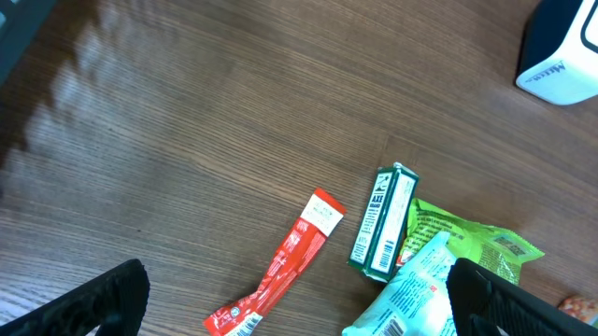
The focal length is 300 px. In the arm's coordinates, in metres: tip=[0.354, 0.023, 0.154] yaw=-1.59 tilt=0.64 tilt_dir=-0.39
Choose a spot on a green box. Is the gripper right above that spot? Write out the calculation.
Green box: pixel (375, 253)
Where the gripper would land: (246, 234)
Gap right in the image ≈ 0.101 m
Gap up in the image ≈ -0.014 m
Image right, in the arm's axes = (cos(yaw), sin(yaw)) = (cos(-1.59), sin(-1.59)) = (-0.019, -1.000)
Image up, in the arm's axes = (-sin(yaw), cos(yaw)) = (1.000, -0.019)
Move = gap right * image right + gap up * image up = 0.101 * (-0.019, -1.000) + (-0.014) * (1.000, -0.019) = (-0.016, -0.101) m
Target = tip + move = (0.354, 0.023) + (-0.016, -0.101) = (0.338, -0.078) m
Length of the move = sqrt((-0.016)^2 + (-0.101)^2) = 0.102 m
Lined up (within 0.02 m)? 0.102 >= 0.02, so no
